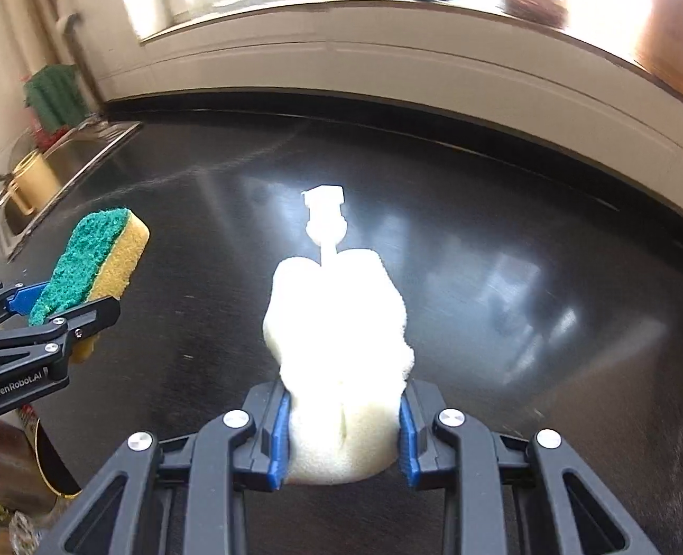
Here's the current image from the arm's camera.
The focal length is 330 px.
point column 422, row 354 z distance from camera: 21.7 centimeters.
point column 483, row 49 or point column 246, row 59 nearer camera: Point column 483, row 49.
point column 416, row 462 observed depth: 6.6 centimeters.
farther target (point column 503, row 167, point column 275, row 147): Point column 275, row 147.
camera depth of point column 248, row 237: 29.8 centimeters.
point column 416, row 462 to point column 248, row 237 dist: 26.7 centimeters.
